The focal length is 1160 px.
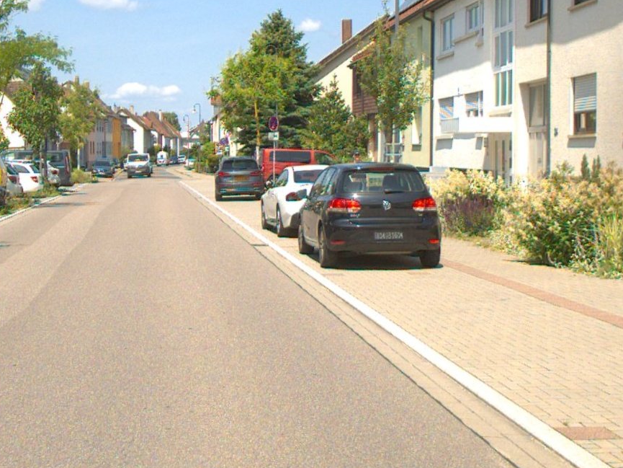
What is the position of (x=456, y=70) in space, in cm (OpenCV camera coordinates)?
(488, -529, 3995)

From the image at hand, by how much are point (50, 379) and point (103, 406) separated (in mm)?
1003

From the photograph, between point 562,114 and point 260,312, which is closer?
point 260,312

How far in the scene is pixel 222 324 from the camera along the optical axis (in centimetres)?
1123

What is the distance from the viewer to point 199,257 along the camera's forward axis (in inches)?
730

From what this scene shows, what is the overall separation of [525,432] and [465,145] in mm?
32205

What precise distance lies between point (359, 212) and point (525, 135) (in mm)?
17155

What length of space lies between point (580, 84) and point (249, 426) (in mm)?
22681

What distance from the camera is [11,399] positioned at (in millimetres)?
7398

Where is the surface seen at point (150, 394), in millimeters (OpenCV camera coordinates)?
(-1053, 1003, 7611)

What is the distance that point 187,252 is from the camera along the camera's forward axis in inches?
774

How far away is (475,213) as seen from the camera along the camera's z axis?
24.0 meters

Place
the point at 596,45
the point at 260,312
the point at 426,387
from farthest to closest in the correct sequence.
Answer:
the point at 596,45 > the point at 260,312 > the point at 426,387

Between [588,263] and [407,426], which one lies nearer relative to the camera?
[407,426]

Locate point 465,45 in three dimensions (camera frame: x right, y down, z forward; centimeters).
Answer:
(501, -586, 3854)

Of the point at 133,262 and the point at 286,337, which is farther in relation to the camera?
the point at 133,262

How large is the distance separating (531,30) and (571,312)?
20763 mm

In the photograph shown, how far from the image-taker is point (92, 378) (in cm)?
827

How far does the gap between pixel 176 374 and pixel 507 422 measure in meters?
2.43

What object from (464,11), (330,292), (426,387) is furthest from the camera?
(464,11)

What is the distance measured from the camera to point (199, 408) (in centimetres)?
729

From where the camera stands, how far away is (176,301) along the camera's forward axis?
12.8 m

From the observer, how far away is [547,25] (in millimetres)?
30321
